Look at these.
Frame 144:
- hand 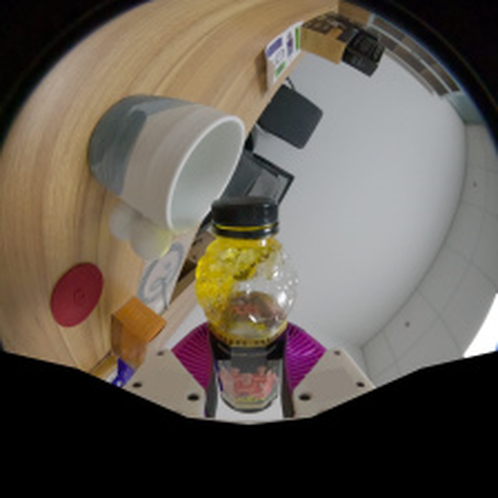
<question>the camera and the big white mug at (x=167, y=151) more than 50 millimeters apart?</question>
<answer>Yep.</answer>
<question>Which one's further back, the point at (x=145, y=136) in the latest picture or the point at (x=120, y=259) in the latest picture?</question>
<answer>The point at (x=120, y=259) in the latest picture.</answer>
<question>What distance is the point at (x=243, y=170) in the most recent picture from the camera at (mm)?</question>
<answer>934 millimeters.</answer>
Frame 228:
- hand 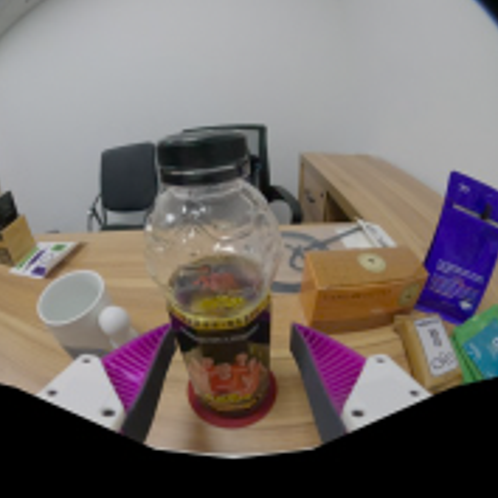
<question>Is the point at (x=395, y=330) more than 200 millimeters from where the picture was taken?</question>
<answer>Yep.</answer>
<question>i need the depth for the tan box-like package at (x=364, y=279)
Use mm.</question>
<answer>240 millimeters.</answer>
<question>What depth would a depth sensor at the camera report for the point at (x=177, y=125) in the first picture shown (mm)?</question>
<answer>77 millimeters.</answer>
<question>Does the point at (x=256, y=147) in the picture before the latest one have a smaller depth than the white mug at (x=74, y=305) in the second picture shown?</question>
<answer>Nope.</answer>
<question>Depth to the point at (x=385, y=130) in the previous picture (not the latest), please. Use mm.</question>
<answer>1074 millimeters.</answer>
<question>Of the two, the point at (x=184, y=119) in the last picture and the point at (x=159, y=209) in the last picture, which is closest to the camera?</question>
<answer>The point at (x=159, y=209) in the last picture.</answer>
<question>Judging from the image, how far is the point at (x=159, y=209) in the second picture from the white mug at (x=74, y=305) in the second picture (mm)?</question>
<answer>232 millimeters.</answer>
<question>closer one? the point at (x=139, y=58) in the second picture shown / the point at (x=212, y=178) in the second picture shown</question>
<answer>The point at (x=212, y=178) in the second picture shown.</answer>
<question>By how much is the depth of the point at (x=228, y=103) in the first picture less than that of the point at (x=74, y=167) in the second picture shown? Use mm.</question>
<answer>1151 millimeters.</answer>
